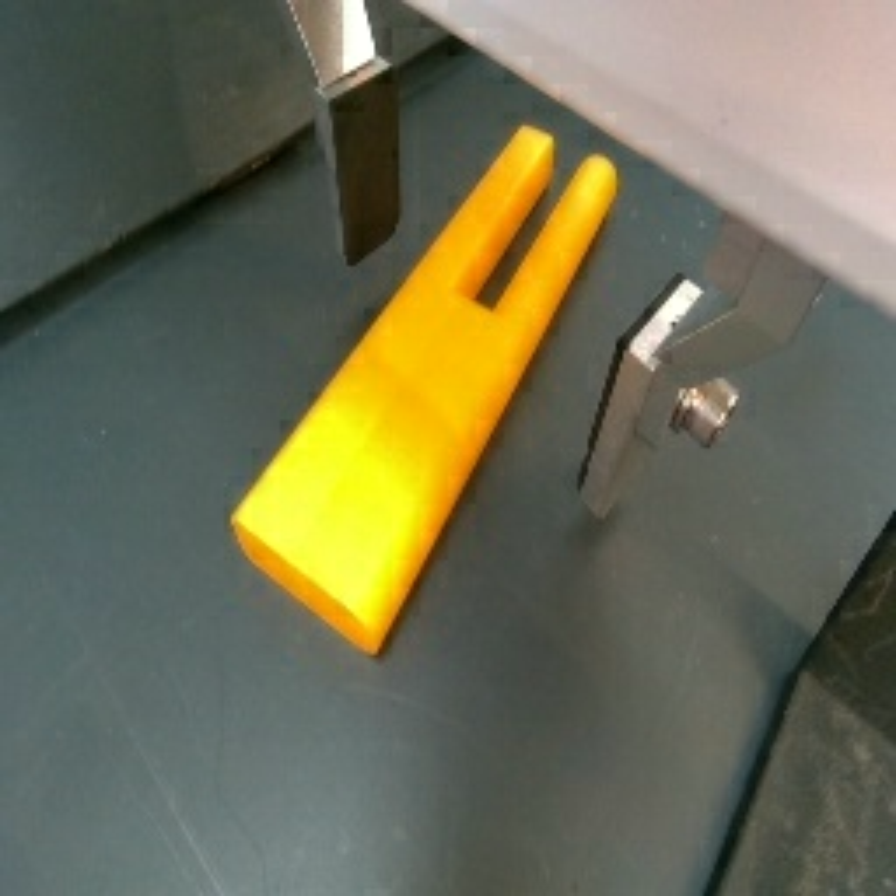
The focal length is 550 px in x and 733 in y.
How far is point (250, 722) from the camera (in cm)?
11.5
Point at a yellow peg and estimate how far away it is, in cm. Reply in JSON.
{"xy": [351, 512], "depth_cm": 12.2}
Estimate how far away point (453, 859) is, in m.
0.104
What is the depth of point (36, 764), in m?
0.111
